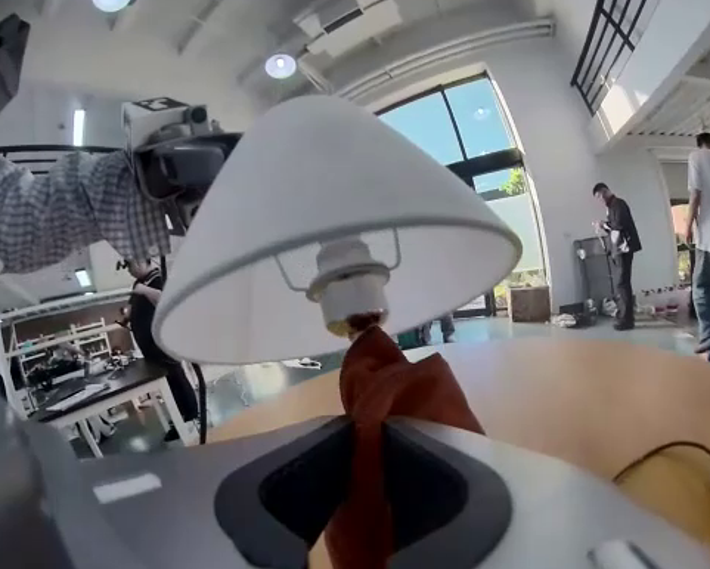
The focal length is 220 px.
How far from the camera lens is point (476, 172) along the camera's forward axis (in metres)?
3.079

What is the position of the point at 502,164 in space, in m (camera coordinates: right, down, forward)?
(2.211, -1.898, 2.835)

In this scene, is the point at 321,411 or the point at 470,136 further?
the point at 470,136

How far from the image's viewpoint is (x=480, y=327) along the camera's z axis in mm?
2779

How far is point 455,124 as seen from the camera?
314.8 centimetres

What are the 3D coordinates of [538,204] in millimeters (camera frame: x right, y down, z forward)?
(2497, -1176, 2469)

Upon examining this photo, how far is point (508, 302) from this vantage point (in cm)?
274.4

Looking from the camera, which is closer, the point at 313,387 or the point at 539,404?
the point at 539,404

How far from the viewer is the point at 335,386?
1.646 ft

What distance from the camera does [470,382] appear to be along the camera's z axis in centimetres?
36.3

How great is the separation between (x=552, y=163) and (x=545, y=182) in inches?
12.54

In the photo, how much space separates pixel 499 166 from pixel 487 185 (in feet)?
1.165

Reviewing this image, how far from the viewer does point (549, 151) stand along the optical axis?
2256mm

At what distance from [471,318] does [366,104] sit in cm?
431.7

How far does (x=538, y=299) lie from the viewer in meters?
2.466

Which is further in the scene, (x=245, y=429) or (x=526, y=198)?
(x=526, y=198)

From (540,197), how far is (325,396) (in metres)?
3.586

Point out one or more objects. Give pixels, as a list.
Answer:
- reddish-brown cloth (380,404)
- white socket (346,288)
